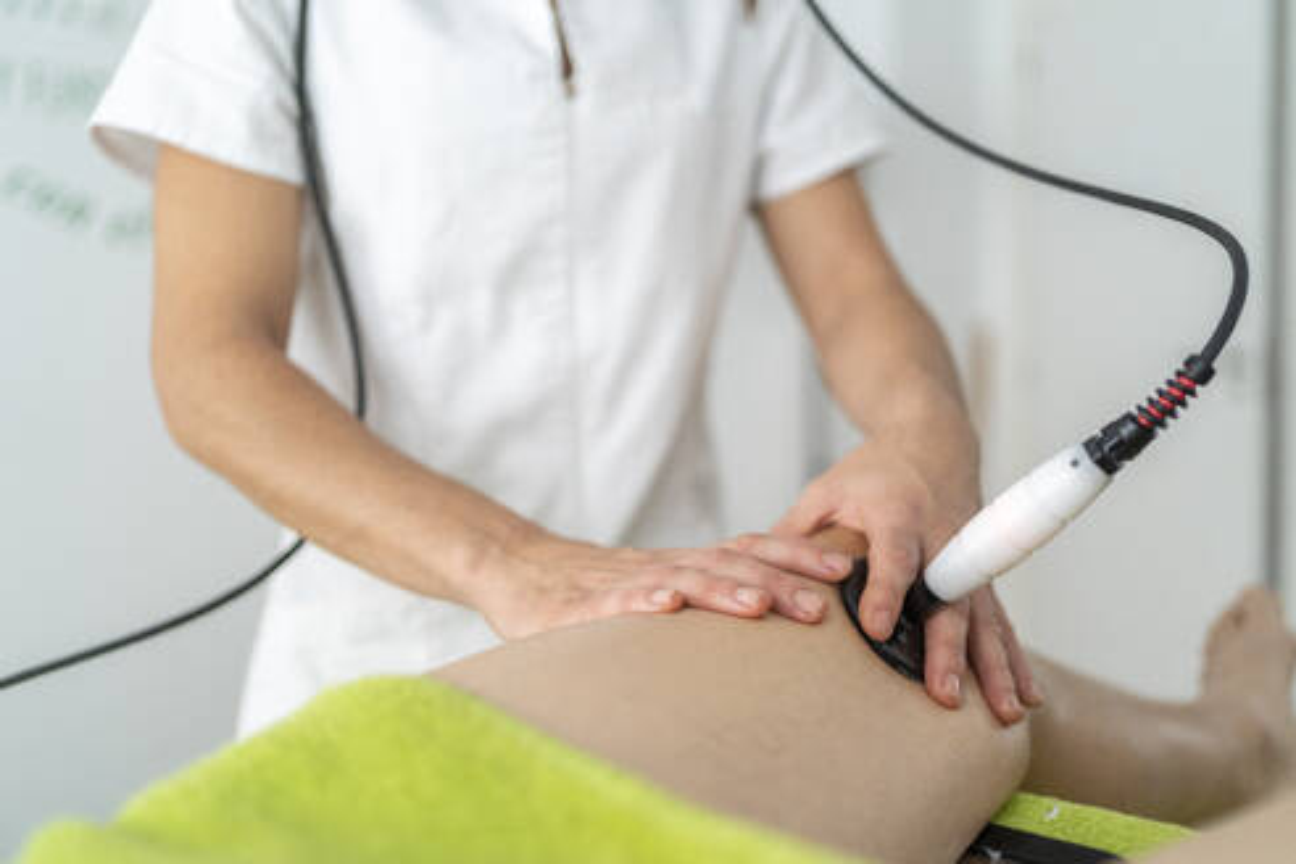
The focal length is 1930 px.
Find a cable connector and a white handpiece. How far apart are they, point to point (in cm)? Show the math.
Cable connector: at (1147, 417), depth ≈ 96.1 cm
White handpiece: at (1015, 522), depth ≈ 98.3 cm
Offset across the image ≈ 8.1 cm
Depth offset = 98.3 - 96.1 = 2.2 cm
Total distance = √(offset across the image² + depth offset²) = √(8.1² + 2.2²) = 8.4 cm
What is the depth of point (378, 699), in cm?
81.6
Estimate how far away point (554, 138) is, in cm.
135.2
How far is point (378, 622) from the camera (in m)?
1.373
